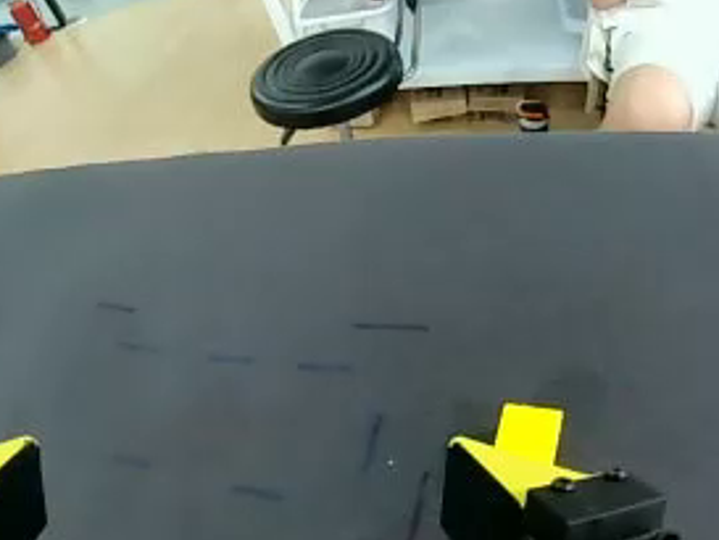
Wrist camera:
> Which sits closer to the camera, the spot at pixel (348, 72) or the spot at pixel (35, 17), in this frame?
spot at pixel (348, 72)
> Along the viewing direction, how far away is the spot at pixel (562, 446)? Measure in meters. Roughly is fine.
0.26
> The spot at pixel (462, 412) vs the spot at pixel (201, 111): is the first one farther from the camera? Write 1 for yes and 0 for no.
0
